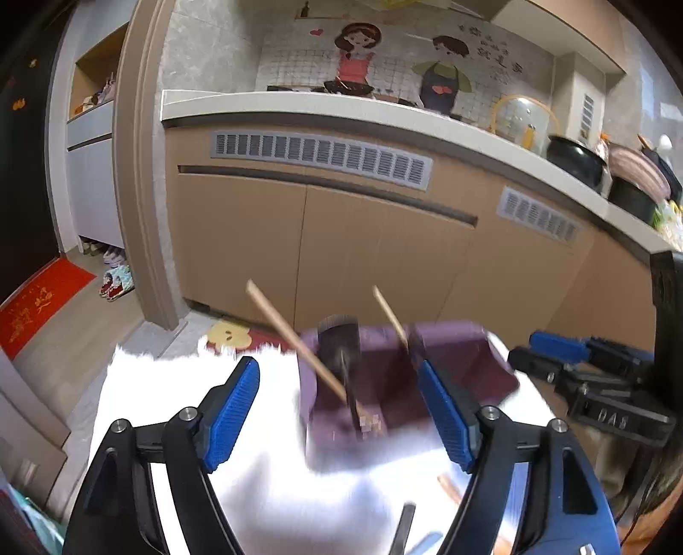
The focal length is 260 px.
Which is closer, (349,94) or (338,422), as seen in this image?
(338,422)

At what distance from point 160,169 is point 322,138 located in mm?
546

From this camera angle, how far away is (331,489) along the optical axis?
0.619ft

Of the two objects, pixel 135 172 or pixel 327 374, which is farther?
pixel 135 172

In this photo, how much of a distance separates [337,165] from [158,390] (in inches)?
23.05

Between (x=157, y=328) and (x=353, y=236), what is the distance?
886mm

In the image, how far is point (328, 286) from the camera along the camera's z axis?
0.786m

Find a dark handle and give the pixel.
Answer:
[404, 525]

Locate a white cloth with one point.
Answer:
[192, 401]

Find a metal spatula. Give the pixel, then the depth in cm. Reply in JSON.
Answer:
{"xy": [340, 342], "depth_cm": 19.1}

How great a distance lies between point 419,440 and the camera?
17.8 centimetres

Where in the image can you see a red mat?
[39,308]

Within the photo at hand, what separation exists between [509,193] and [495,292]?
0.294 m

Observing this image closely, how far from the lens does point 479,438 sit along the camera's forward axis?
0.210 ft

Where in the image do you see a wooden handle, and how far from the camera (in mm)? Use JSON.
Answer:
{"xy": [448, 487], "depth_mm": 193}

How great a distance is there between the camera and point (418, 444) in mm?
188

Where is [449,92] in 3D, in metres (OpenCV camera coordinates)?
(0.469, -0.854, 0.819)

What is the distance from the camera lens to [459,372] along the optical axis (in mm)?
258

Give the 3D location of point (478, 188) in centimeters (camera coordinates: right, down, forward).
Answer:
(33.6, -24.9, 54.2)

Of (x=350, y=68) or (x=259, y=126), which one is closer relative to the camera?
(x=259, y=126)

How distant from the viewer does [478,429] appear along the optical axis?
6.6cm

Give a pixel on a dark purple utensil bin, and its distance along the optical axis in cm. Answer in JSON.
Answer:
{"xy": [478, 366], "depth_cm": 24.0}

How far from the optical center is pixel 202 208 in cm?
72.1
